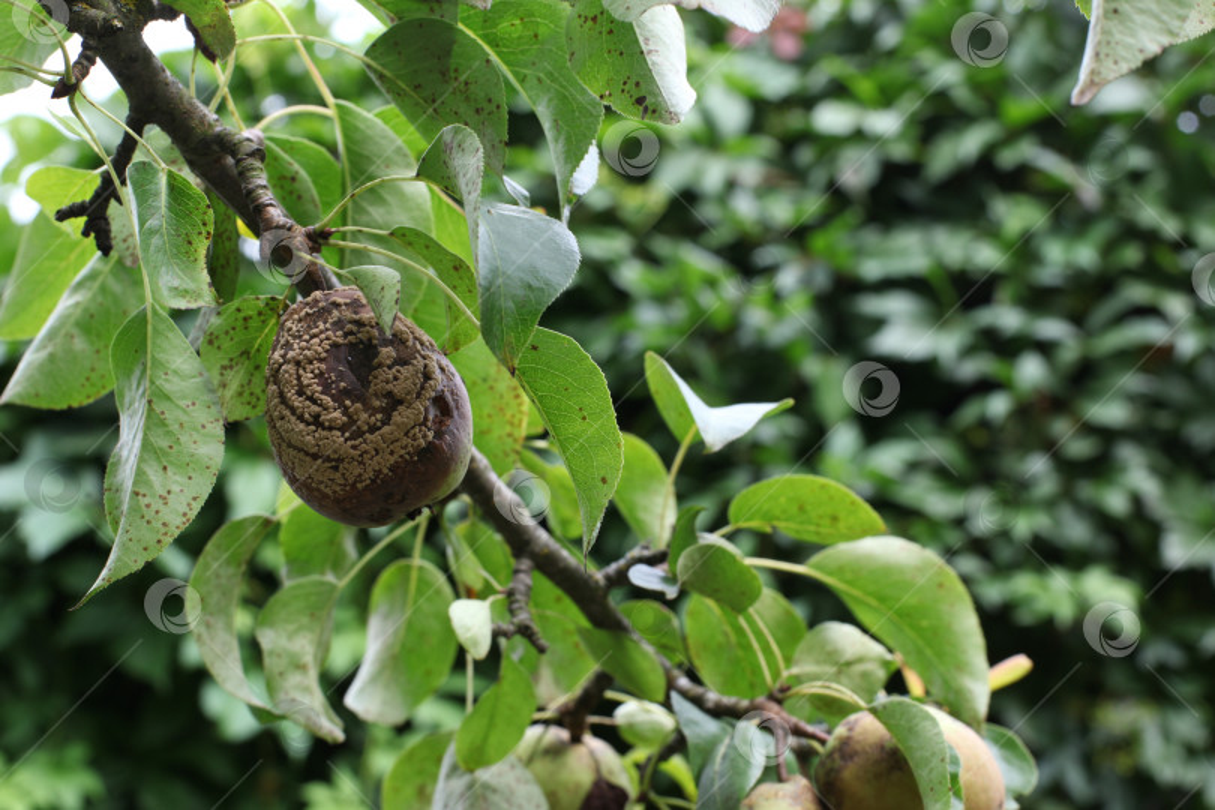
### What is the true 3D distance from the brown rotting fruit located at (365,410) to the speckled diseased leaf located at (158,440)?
2.1 inches

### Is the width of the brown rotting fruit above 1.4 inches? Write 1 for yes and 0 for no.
1

